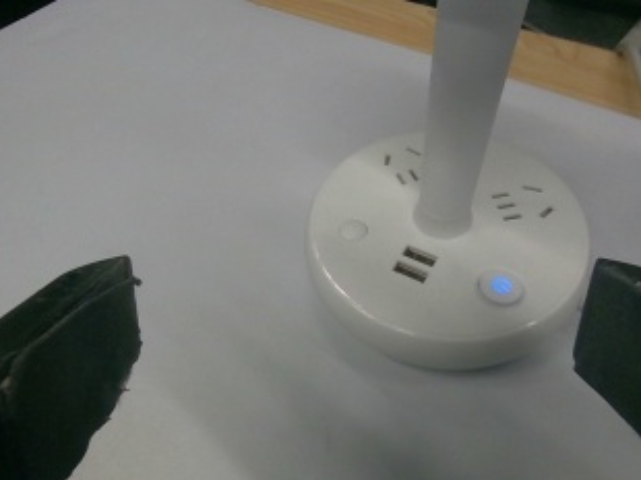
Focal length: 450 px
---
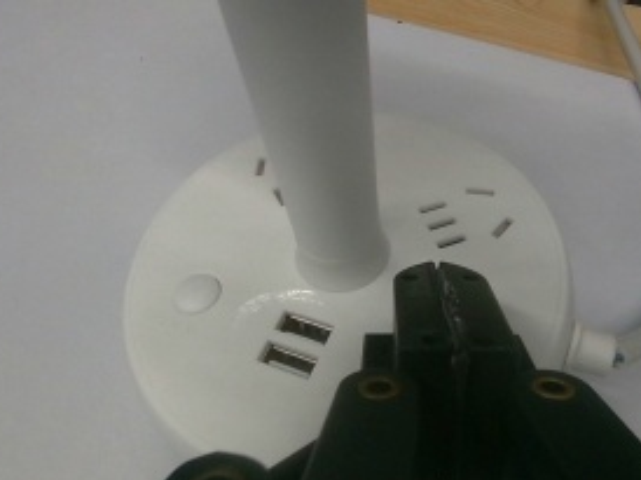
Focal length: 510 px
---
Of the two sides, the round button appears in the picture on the left.
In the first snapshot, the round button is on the right.
